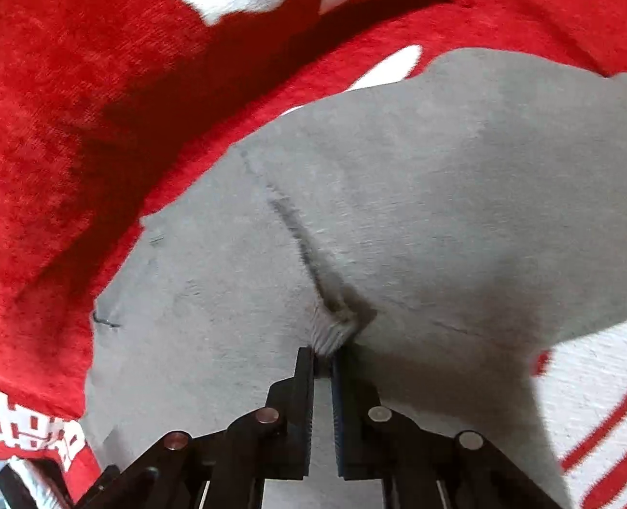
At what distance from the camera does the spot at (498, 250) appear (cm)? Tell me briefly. Along the camera's viewing axis, the spot at (498, 250) is 10.3 cm out.
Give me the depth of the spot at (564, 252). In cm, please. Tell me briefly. From the viewpoint of this photo, the spot at (564, 252) is 8.8 cm away.
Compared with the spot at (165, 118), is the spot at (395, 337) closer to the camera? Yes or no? yes
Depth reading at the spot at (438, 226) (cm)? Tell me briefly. The z-distance from the camera to the spot at (438, 226) is 11.7 cm.
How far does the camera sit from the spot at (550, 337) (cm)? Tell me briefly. Looking through the camera, the spot at (550, 337) is about 8.4 cm away.
